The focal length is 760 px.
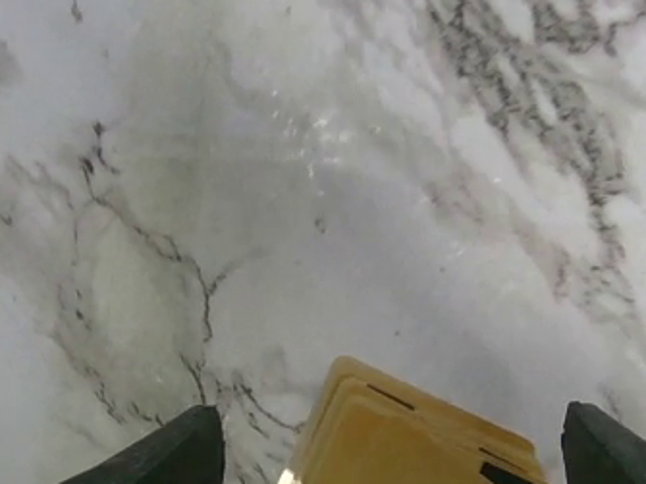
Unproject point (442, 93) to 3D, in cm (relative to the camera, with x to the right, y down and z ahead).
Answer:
(3.0, -3.7, 19.2)

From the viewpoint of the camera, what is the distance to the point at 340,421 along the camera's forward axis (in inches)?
7.02

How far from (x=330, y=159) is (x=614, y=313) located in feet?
0.262

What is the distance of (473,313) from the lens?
0.594ft

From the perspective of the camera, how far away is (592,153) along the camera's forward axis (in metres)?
0.180

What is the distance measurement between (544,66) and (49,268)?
13.8cm

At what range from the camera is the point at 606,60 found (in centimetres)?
18.3

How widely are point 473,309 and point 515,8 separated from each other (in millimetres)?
76

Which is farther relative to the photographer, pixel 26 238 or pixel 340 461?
pixel 26 238

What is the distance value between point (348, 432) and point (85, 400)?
0.235 feet

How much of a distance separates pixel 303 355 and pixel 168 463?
0.080 meters

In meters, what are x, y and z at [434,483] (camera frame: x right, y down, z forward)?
(0.026, 0.056, 0.171)

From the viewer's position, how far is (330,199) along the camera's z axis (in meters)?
0.194

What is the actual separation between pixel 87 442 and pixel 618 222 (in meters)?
0.145

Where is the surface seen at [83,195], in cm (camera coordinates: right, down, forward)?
(-6.2, -1.2, 21.1)

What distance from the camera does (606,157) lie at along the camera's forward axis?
179 mm

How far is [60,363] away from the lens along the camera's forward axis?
8.07 inches

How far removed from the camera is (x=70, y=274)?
0.208 metres

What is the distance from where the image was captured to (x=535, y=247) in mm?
180

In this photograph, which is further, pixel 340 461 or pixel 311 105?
pixel 311 105
